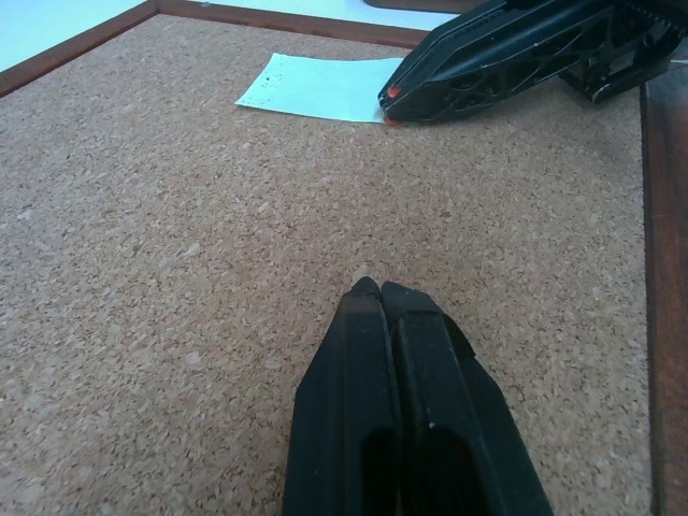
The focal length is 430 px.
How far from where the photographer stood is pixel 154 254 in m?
0.12

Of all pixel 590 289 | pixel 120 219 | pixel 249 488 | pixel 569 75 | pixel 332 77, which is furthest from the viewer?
pixel 332 77

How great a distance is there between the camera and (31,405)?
9.3cm

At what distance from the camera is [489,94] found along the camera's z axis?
149mm

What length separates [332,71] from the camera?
0.635ft

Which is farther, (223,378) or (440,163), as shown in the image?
(440,163)

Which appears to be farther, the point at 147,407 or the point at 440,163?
the point at 440,163

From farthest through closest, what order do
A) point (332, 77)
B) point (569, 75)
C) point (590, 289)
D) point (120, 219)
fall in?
point (332, 77)
point (569, 75)
point (120, 219)
point (590, 289)

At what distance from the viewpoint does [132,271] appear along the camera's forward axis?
0.12 metres

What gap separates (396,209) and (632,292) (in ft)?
0.22

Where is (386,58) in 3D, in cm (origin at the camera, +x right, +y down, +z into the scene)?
(1.9, -9.7, 20.2)

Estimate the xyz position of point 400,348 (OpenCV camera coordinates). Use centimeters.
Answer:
(0.9, 1.5, 7.1)

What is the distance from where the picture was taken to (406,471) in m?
0.06

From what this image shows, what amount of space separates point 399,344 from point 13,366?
9.3cm

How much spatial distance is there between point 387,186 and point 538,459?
88 millimetres

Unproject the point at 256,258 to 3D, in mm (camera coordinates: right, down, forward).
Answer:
(-25, -1, 120)

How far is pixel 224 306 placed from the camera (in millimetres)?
109

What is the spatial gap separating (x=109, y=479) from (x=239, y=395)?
0.095 ft

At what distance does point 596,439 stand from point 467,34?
0.13 m

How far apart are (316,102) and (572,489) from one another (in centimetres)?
15.5

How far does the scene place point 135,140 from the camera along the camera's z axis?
0.16 meters

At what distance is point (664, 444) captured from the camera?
0.09m
